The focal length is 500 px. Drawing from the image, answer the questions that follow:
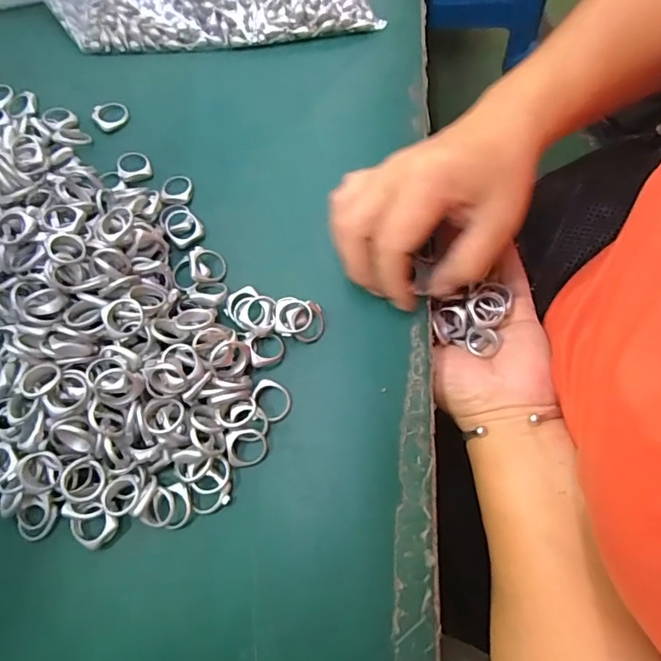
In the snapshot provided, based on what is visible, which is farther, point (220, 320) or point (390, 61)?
point (390, 61)

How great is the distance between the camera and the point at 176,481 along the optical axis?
0.881 ft

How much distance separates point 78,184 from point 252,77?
145 millimetres

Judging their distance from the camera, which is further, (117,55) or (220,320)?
(117,55)

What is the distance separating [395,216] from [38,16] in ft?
1.126

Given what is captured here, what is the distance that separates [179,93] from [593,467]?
0.350 metres

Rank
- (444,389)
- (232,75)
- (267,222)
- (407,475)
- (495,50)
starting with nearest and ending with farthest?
(407,475) < (444,389) < (267,222) < (232,75) < (495,50)

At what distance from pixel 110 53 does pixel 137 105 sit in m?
0.054

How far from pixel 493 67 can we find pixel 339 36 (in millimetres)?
998

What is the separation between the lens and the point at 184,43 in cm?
36.8

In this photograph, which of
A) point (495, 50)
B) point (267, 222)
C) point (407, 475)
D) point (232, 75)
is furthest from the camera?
point (495, 50)

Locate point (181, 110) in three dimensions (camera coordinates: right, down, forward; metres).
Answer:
(-0.105, -0.155, 0.355)

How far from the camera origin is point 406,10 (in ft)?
1.208

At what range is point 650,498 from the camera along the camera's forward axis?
174mm

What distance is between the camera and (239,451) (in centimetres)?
27.6

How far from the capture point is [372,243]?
0.894 feet

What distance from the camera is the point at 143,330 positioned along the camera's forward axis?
10.90 inches

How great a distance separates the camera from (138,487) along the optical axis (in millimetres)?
262

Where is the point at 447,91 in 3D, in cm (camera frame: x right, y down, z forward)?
(27.6, -56.0, 117.9)

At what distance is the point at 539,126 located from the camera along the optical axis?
26.4 centimetres

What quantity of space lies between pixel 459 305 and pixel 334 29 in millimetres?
219

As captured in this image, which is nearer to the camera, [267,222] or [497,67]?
[267,222]

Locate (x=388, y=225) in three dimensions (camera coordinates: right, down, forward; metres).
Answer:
(0.030, -0.055, 0.263)
